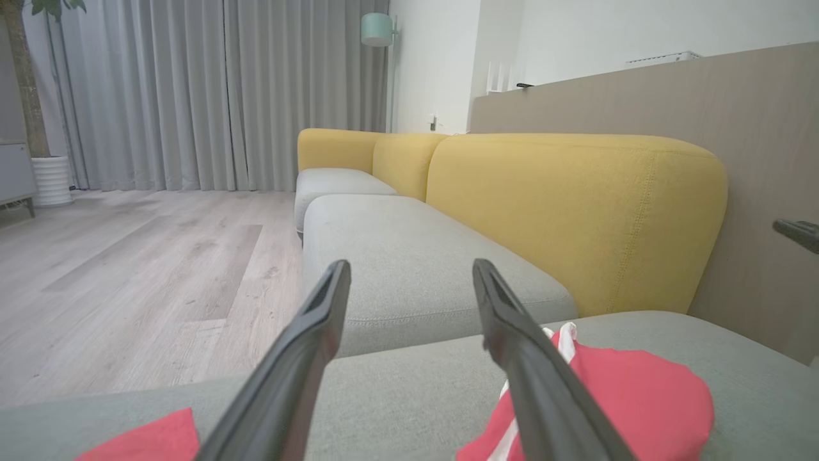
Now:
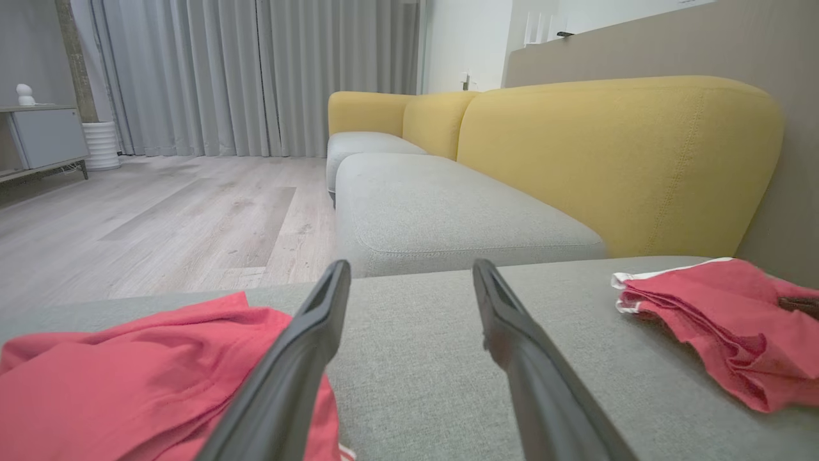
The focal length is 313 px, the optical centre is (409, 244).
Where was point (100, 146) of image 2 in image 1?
[50, 181]
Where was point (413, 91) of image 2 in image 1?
[383, 127]
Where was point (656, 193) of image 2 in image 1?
[616, 248]
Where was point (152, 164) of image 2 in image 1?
[108, 200]
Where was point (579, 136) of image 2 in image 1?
[541, 188]
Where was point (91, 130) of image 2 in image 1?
[42, 165]
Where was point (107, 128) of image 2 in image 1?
[60, 163]
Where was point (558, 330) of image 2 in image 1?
hidden
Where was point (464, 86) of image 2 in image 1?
[432, 126]
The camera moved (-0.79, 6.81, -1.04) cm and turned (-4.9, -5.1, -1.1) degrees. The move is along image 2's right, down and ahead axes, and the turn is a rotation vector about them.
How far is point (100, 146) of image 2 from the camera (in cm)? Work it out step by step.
Same point in image 1: (50, 181)
Lens distortion: too large to triangulate
Depth ≈ 226.3 cm
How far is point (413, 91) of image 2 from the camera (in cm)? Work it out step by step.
Same point in image 1: (383, 127)
Lens distortion: small
With the camera's turn undone = (383, 127) rotated by (4.9, 5.1, 1.1) degrees = (413, 96)
Shift in y = 96 - 91 = 5 px, too small to triangulate
Depth ≈ 341.4 cm
